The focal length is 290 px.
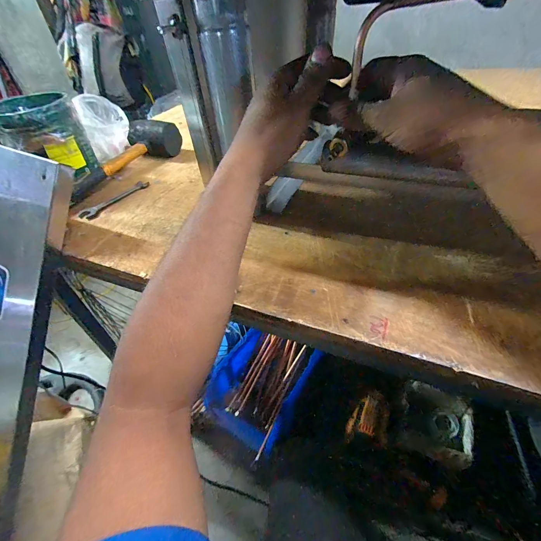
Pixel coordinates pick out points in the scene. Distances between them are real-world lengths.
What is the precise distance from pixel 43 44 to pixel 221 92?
191.6cm

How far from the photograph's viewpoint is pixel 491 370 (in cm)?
22.1

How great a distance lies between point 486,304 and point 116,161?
580 mm

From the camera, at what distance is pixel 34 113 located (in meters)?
0.42

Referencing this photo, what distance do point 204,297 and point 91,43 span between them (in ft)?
4.30

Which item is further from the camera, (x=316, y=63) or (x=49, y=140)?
(x=49, y=140)

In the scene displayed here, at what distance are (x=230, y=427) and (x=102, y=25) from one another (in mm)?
1407

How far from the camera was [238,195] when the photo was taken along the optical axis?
267mm

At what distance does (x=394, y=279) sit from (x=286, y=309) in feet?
0.39

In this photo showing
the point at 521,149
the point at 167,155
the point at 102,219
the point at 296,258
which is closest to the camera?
the point at 521,149

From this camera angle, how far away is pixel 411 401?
2.086ft

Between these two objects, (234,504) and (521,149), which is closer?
(521,149)

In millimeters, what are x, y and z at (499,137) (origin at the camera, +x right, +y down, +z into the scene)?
(151, -88, 189)

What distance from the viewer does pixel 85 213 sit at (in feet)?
1.43

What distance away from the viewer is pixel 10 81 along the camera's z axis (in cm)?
177.2

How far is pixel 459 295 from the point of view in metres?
0.28

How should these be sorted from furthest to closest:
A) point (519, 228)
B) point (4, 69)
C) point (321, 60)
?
point (4, 69) > point (321, 60) > point (519, 228)

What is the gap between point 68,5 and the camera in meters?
1.04

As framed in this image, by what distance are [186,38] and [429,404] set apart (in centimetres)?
76.1

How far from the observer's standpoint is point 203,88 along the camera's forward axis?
12.25 inches

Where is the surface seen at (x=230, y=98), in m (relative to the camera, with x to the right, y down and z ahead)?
(-0.044, -0.188, 0.314)

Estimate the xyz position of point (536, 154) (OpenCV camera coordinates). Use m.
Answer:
(0.170, -0.074, 0.184)

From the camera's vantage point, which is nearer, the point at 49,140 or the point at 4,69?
the point at 49,140
